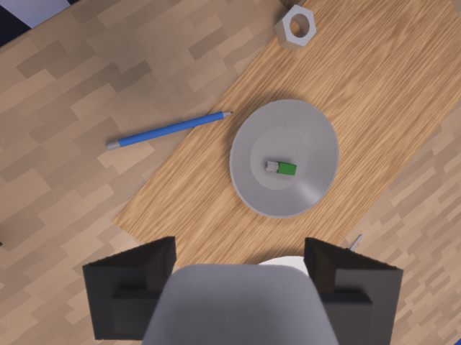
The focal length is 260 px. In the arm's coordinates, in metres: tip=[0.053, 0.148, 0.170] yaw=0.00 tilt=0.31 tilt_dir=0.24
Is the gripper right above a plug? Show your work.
Plug: at (280, 167)
Going straight down, the gripper lands at: (195, 180)
Error right in the image ~ 0.103 m
Error up in the image ~ 0.013 m
Image right, in the arm's axes = (cos(yaw), sin(yaw)) = (cos(0.00), sin(0.00)) = (1.000, 0.000)
Image up, in the arm's axes = (-sin(yaw), cos(yaw)) = (0.000, 1.000)
Move = error right * image right + error up * image up = 0.103 * (1.000, 0.000) + 0.013 * (0.000, 1.000) = (0.103, 0.013) m
Goal = tip + move = (0.053, 0.148) + (0.103, 0.013) = (0.156, 0.161) m
Distance to move = sqrt(0.103**2 + 0.013**2) = 0.104 m
Lined up (within 0.02 m)? 0.104 >= 0.02, so no
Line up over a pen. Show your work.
Pen: at (166, 130)
Going straight down, the gripper lands at: (195, 180)
Error right in the image ~ -0.031 m
Error up in the image ~ 0.060 m
Image right, in the arm's axes = (cos(yaw), sin(yaw)) = (cos(0.00), sin(0.00)) = (1.000, 0.000)
Image up, in the arm's axes = (-sin(yaw), cos(yaw)) = (0.000, 1.000)
Move = error right * image right + error up * image up = -0.031 * (1.000, 0.000) + 0.060 * (0.000, 1.000) = (-0.031, 0.060) m
Goal = tip + move = (0.053, 0.148) + (-0.031, 0.060) = (0.022, 0.208) m
Distance to move = sqrt((-0.031)**2 + 0.060**2) = 0.068 m
Lined up to begin with (within 0.02 m)? 0.068 >= 0.02, so no
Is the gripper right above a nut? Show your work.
Nut: at (304, 26)
Going straight down, the gripper lands at: (195, 180)
Error right in the image ~ 0.131 m
Error up in the image ~ 0.179 m
Image right, in the arm's axes = (cos(yaw), sin(yaw)) = (cos(0.00), sin(0.00)) = (1.000, 0.000)
Image up, in the arm's axes = (-sin(yaw), cos(yaw)) = (0.000, 1.000)
Move = error right * image right + error up * image up = 0.131 * (1.000, 0.000) + 0.179 * (0.000, 1.000) = (0.131, 0.179) m
Goal = tip + move = (0.053, 0.148) + (0.131, 0.179) = (0.184, 0.327) m
Distance to move = sqrt(0.131**2 + 0.179**2) = 0.222 m
Lined up (within 0.02 m)? 0.222 >= 0.02, so no
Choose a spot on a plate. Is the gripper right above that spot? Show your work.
Plate: at (287, 143)
Going straight down, the gripper lands at: (195, 180)
Error right in the image ~ 0.117 m
Error up in the image ~ 0.042 m
Image right, in the arm's axes = (cos(yaw), sin(yaw)) = (cos(0.00), sin(0.00)) = (1.000, 0.000)
Image up, in the arm's axes = (-sin(yaw), cos(yaw)) = (0.000, 1.000)
Move = error right * image right + error up * image up = 0.117 * (1.000, 0.000) + 0.042 * (0.000, 1.000) = (0.117, 0.042) m
Goal = tip + move = (0.053, 0.148) + (0.117, 0.042) = (0.170, 0.190) m
Distance to move = sqrt(0.117**2 + 0.042**2) = 0.124 m
Lined up (within 0.02 m)? 0.124 >= 0.02, so no
